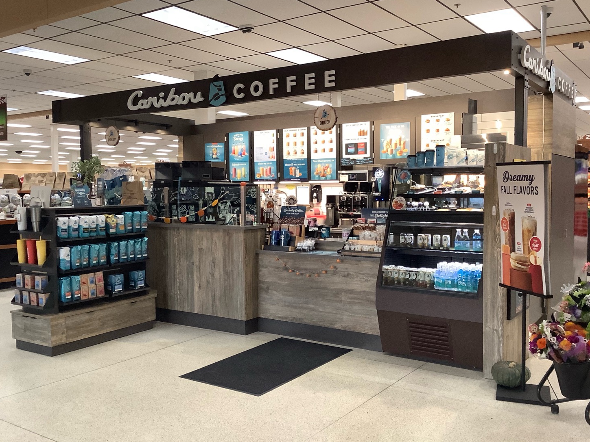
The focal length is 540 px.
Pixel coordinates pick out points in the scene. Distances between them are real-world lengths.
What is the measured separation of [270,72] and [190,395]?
3.28m

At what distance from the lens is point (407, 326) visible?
4.86 metres

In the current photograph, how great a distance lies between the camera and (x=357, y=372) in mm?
4659

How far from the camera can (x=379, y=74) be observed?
504cm

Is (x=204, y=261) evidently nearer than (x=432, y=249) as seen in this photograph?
No

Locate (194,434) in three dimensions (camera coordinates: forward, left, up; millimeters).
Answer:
(3451, 642, -1367)

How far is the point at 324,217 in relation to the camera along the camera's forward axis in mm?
9834

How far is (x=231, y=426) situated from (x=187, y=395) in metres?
0.68

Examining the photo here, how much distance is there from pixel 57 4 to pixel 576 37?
22.3 feet

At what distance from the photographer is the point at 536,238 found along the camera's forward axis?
12.5 feet

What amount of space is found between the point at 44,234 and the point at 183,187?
180 cm

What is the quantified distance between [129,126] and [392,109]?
165 inches

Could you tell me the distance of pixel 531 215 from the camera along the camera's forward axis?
3.84 m

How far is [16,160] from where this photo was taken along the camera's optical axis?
101ft

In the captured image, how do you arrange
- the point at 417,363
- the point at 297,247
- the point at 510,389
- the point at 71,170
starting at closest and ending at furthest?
the point at 510,389 → the point at 417,363 → the point at 297,247 → the point at 71,170

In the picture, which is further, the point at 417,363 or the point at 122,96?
the point at 122,96

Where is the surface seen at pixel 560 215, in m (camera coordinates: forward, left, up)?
(6.08, -2.96, 0.06)

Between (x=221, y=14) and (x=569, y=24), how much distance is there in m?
4.65

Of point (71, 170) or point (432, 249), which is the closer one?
point (432, 249)

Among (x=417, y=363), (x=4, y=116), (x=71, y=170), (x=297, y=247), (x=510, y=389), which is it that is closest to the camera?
(x=510, y=389)

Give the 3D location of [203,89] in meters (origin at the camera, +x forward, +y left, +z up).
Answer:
(6.00, 1.02, 1.47)

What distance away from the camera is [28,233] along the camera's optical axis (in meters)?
5.46

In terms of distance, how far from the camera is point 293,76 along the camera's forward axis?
548 cm
